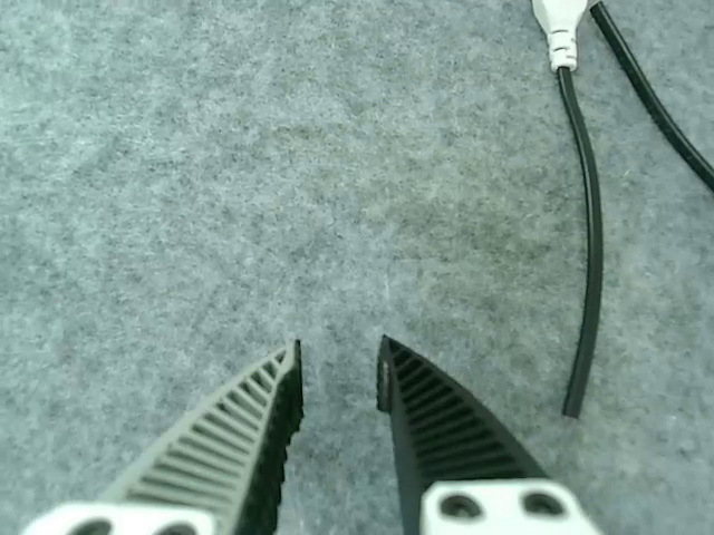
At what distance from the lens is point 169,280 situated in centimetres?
15.6

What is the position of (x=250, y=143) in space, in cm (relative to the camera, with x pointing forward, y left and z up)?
(17.1, 3.5, 4.2)

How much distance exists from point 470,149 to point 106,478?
6.10 inches

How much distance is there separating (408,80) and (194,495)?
0.155m

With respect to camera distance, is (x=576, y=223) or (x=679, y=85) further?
(x=679, y=85)

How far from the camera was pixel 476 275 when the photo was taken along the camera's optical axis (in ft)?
0.553

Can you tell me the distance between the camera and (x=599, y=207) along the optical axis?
17.2cm

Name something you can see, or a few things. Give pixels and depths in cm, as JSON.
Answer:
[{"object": "loose plug", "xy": [558, 21], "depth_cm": 19.1}]

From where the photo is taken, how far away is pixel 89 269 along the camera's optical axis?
154mm

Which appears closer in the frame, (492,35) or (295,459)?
(295,459)

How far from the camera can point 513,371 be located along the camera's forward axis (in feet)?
0.530

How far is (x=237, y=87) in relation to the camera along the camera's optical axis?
6.94 inches

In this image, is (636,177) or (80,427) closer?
(80,427)

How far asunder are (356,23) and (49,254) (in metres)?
0.132

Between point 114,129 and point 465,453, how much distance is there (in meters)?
0.149

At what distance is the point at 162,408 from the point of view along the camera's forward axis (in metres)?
0.147

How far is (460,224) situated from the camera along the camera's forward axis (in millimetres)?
173

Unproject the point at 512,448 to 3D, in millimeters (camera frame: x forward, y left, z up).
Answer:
(85, -27, -30)
